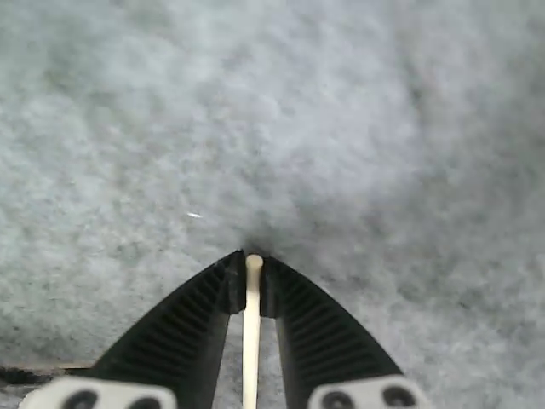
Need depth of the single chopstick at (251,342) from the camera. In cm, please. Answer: 14.0 centimetres
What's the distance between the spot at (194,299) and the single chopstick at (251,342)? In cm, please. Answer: 4.5 centimetres
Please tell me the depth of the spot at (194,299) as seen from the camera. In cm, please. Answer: 10.5 centimetres
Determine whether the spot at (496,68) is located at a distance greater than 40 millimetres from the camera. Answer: Yes
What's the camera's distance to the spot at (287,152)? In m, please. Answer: 0.108 metres
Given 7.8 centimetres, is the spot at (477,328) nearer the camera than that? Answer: No
